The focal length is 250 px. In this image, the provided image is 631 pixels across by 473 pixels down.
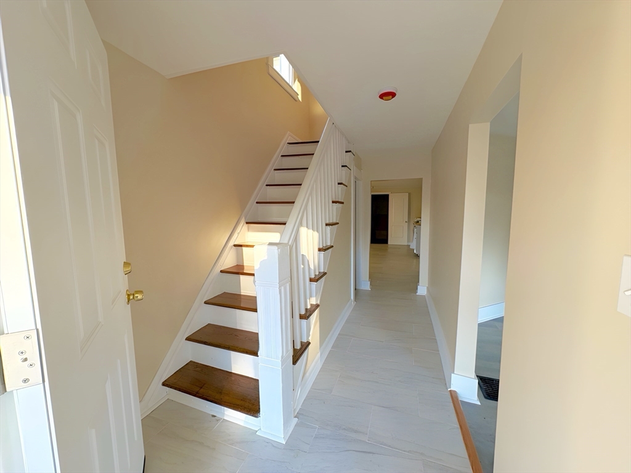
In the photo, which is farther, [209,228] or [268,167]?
[268,167]

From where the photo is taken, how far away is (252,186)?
2725mm

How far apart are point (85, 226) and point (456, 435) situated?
2.09 m

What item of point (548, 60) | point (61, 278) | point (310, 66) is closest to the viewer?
point (61, 278)

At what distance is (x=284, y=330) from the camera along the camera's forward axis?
4.73 feet

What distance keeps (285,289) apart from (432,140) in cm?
274

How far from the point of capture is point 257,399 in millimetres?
1603

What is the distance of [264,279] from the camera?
135cm

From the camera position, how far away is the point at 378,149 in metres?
3.60

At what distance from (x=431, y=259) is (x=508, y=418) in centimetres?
278

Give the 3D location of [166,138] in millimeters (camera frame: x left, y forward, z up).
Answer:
(1002, 1710, 659)

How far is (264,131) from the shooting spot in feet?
9.72

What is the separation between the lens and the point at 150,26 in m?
1.20

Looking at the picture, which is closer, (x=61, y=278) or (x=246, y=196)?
(x=61, y=278)

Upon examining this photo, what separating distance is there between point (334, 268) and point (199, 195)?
140 centimetres

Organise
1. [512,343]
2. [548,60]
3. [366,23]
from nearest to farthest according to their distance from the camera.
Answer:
1. [548,60]
2. [512,343]
3. [366,23]

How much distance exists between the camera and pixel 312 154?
10.5 ft

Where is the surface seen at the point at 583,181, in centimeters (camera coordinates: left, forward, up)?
(-62, 59, 13)

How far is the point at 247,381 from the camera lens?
1.75 metres

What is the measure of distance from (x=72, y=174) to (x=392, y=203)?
957 cm

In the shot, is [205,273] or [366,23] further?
[205,273]

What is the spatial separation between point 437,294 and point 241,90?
3025 mm

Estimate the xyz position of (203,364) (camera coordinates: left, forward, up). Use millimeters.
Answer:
(841, 1907, -961)
